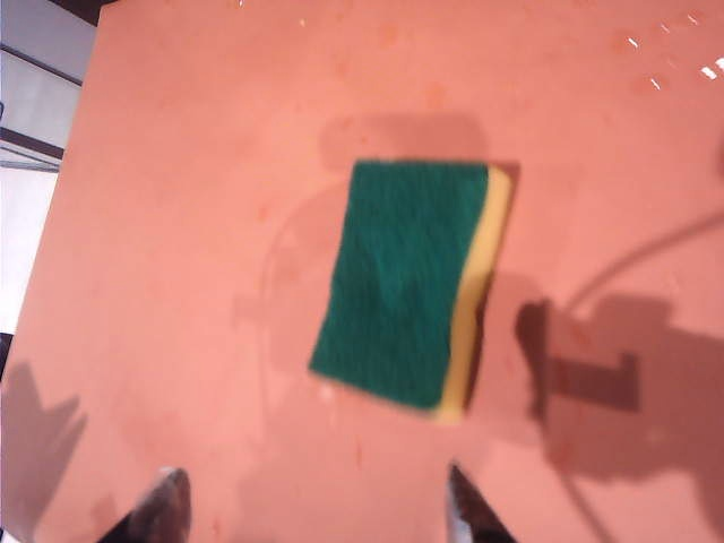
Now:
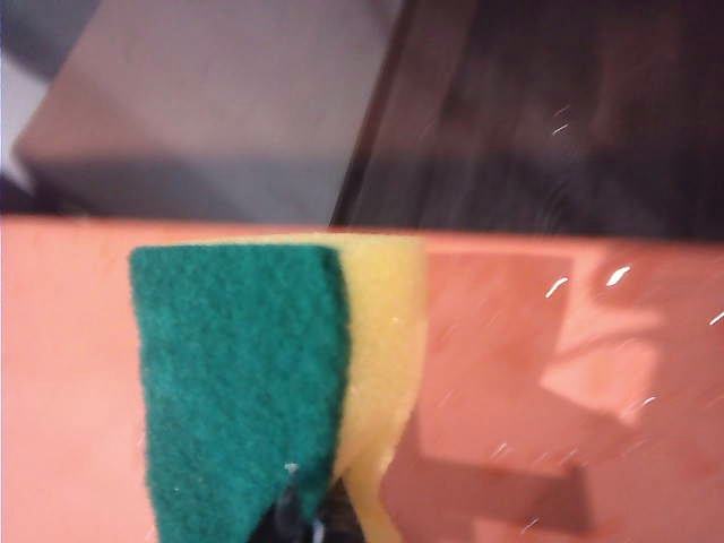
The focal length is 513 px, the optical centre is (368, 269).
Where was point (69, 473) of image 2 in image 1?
[243, 160]
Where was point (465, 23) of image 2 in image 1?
out of view
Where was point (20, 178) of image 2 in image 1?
out of view
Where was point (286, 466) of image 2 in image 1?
moved
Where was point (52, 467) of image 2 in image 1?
[228, 160]
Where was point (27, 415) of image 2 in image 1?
[197, 130]
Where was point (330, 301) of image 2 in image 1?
moved
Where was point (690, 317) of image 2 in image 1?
out of view
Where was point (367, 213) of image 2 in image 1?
out of view
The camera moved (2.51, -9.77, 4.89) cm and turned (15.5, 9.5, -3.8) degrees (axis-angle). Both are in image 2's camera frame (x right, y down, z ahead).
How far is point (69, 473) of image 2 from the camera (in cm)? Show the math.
Same point in image 1: (243, 160)
Lens distortion: small
Without the rotation = (243, 160) rotated by (-15.5, -9.5, 3.8) degrees = (155, 287)
Shift in y = 287 - 473 = -186 px
Pixels from centre = 287 - 269 = 18 px
Depth = (focal length * move down - pixels from centre * move ahead) / shift = (513 * (-9.77) - 18 * 4.89) / (-186) = (-5012.01 - 88.02) / (-186) = -5100.03 / (-186) = 27.4 cm
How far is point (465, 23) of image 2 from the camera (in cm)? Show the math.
Same point in image 1: out of view, so can't triangulate
Depth: about 30.6 cm
